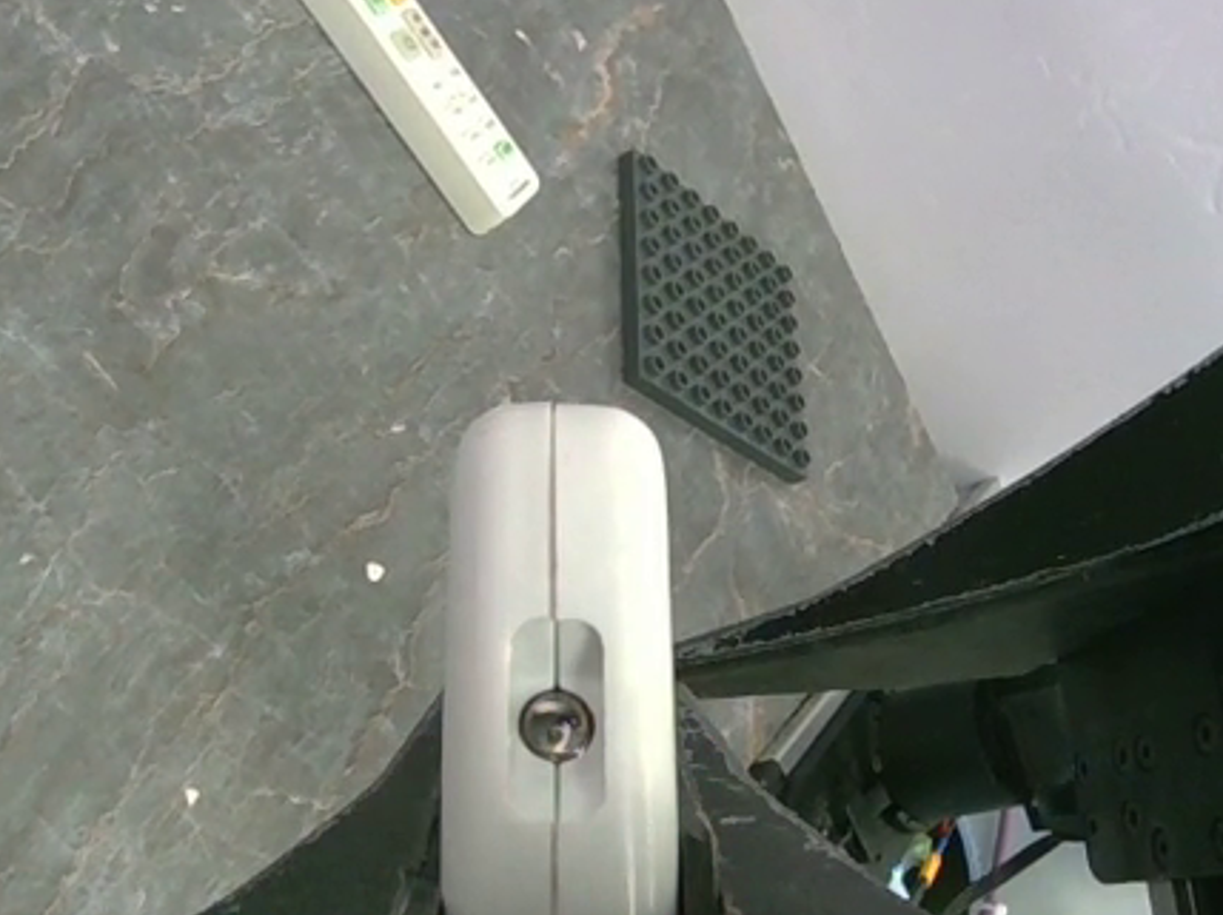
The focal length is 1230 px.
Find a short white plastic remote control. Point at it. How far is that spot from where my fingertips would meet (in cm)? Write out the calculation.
Where the fingertips would meet: at (567, 715), depth ≈ 14.9 cm
Short white plastic remote control: at (360, 18), depth ≈ 44.1 cm
Ahead = object depth − fingertip depth = 44.1 − 14.9 = 29.2 cm
Right of the fingertips ≈ -7.9 cm
Down from the fingertips ≈ -21.3 cm
Distance = √(ahead² + right² + down²) = √(29.2² + (-7.9)² + (-21.3)²) = 37.0 cm
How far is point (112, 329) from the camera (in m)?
0.344
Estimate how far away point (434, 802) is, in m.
0.104
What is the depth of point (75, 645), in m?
0.309
